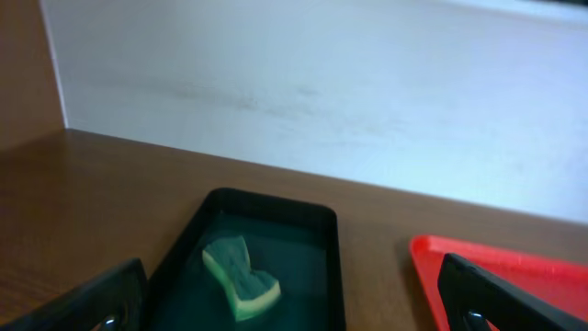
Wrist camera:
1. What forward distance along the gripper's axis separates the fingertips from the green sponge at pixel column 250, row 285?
roughly 14.9 cm
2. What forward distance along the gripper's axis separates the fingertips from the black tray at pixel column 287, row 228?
roughly 29.1 cm
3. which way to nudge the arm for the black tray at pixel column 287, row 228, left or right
left
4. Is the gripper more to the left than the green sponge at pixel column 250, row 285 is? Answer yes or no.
no
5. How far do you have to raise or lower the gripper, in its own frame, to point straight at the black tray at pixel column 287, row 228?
down: 20.9 cm
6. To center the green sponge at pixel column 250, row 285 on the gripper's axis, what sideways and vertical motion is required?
left: 4.5 cm; down: 17.1 cm
